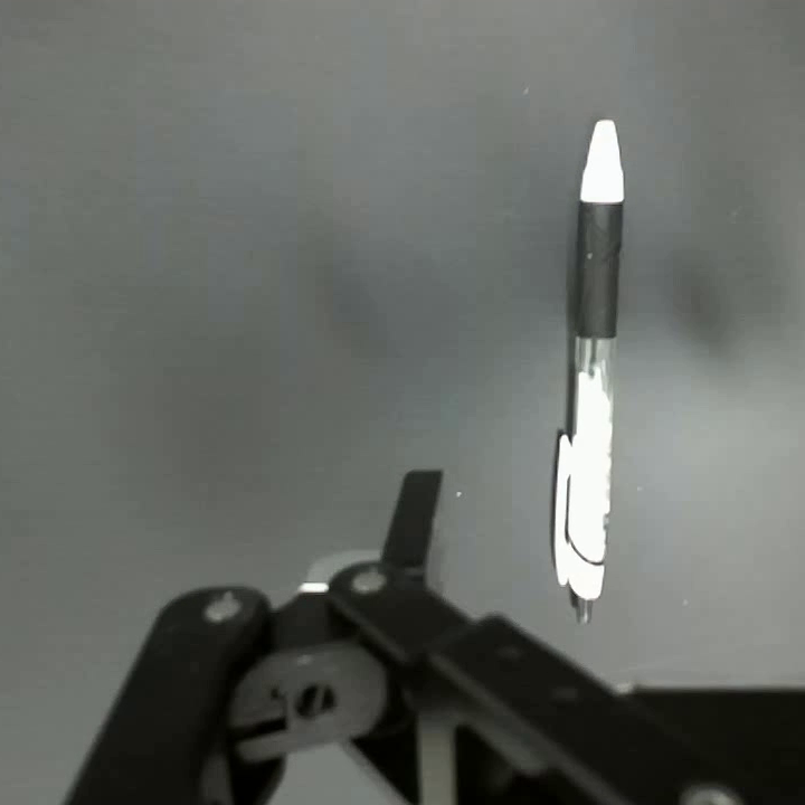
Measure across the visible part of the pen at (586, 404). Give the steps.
Physical span ≈ 14.2 cm
Edges: (577, 619), (598, 122)
Span in the image = √((598 - 577)² + (619 - 122)²) = 497 px
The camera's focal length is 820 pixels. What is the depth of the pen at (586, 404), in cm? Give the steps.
Depth = focal length × physical span / span in the image = 820 × 14.2 / 497 = 23.4 cm
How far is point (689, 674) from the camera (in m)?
0.26
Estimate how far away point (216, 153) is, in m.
0.21
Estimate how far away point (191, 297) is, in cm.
21.9
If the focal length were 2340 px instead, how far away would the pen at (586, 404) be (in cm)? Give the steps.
Depth = focal length × physical span / span in the image = 2340 × 14.2 / 497 = 66.9 cm
